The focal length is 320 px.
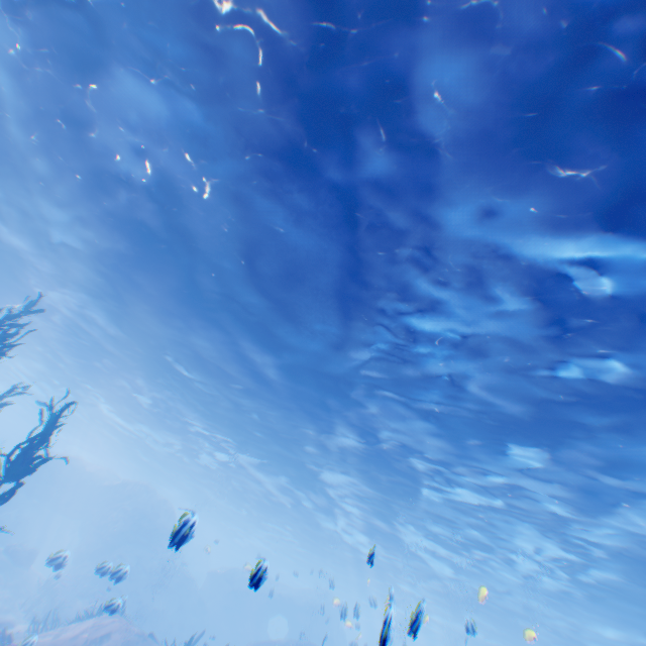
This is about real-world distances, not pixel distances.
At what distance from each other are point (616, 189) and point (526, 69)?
2.59 m

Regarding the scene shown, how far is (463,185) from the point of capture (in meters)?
6.46

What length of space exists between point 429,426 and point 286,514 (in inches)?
946

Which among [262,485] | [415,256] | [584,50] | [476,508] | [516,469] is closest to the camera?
[584,50]

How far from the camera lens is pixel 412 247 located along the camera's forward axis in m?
7.77

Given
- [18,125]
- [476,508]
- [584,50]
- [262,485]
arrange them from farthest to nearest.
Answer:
1. [262,485]
2. [476,508]
3. [18,125]
4. [584,50]

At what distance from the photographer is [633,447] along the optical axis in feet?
30.5

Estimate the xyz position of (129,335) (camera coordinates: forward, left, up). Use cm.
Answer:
(1712, 1025, -67)

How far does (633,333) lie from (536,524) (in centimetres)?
1146

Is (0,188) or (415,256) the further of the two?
(0,188)

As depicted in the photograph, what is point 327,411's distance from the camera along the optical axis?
14.6 m

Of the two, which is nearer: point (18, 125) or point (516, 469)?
point (18, 125)

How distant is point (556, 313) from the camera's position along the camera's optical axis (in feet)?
24.6

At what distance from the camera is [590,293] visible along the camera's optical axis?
6922mm

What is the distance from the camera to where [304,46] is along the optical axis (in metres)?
5.95

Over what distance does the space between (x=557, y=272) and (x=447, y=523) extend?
16379mm

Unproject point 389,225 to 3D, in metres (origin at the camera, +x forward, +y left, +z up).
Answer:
(7.62, -1.56, 2.30)

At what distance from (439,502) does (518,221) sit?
15008 millimetres

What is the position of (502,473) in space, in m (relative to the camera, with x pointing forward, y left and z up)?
(12.65, -7.02, -5.91)

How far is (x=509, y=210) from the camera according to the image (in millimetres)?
6461

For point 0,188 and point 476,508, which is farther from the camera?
point 476,508

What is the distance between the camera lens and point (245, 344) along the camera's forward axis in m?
13.4

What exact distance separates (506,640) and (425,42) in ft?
151
